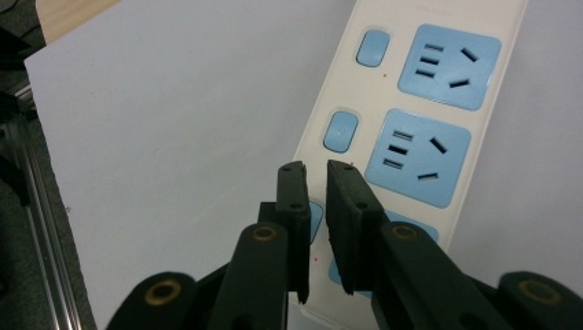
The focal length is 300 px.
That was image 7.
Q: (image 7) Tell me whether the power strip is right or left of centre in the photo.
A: Right
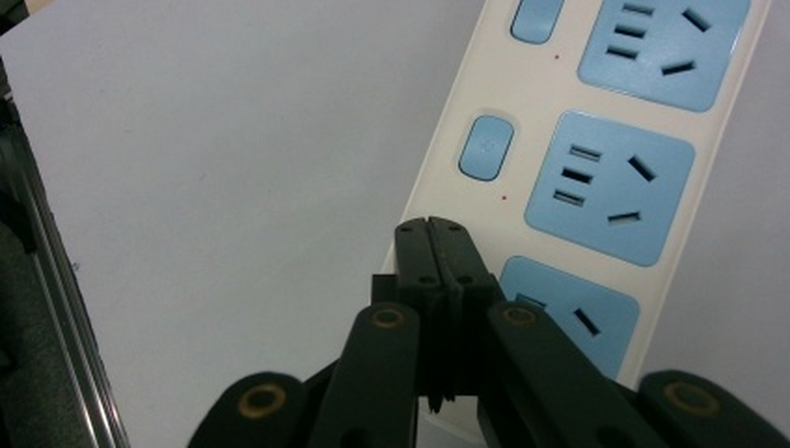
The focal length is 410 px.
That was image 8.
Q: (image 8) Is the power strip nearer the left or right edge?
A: Right
